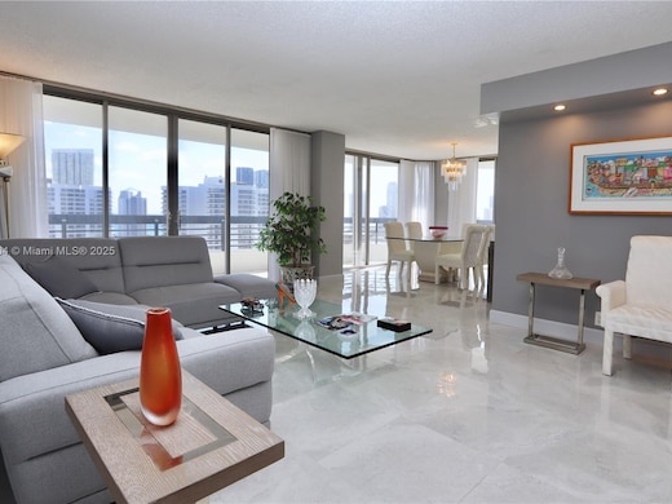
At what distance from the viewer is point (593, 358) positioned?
3282mm

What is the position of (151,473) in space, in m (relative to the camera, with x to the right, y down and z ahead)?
(-0.38, 0.46, 0.92)

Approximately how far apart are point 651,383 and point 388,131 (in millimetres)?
4817

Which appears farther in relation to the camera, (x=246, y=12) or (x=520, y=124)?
(x=520, y=124)

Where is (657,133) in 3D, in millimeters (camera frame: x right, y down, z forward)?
(2573, -947, 3321)

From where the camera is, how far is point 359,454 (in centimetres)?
198

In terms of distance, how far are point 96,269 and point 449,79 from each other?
3506mm

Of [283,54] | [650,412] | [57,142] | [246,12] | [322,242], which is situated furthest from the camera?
[322,242]

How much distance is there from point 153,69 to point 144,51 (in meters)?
0.47

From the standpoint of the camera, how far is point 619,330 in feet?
9.38

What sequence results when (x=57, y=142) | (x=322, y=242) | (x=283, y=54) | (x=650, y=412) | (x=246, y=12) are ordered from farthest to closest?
(x=322, y=242), (x=57, y=142), (x=283, y=54), (x=246, y=12), (x=650, y=412)

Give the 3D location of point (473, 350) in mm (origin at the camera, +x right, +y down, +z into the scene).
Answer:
(1125, 805, 3472)

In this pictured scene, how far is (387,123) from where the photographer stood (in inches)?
237

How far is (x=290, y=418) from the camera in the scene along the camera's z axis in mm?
2348

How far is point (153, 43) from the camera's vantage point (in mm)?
3426

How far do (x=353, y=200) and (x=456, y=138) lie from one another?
8.13 feet

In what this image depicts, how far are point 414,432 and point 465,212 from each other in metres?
7.81

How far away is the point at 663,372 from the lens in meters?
2.97

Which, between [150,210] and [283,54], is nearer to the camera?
[283,54]

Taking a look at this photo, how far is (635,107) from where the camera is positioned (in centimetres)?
344

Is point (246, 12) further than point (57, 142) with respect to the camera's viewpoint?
No

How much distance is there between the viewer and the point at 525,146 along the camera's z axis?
163 inches

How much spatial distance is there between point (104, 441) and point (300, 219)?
5.45m
